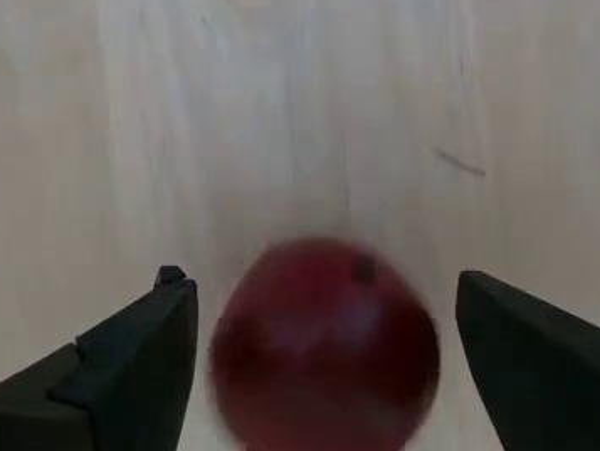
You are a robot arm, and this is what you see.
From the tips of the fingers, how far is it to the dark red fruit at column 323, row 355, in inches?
0.6 in
